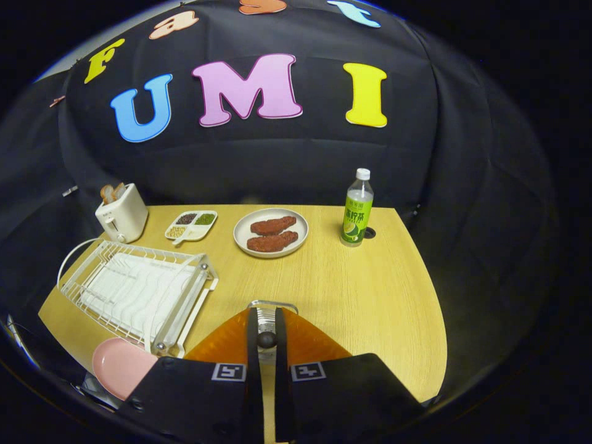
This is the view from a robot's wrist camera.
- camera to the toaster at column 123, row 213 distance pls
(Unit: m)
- Around 0.444 m.
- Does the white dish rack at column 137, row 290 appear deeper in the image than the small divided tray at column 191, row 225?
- no
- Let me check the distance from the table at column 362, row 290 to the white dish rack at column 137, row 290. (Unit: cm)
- About 50.7 cm, straight-line.
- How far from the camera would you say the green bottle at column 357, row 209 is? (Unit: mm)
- That's 428 mm.
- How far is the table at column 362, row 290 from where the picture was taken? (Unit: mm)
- Depth: 378 mm.
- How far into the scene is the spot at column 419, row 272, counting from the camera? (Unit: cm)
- Estimated at 40.3 cm.
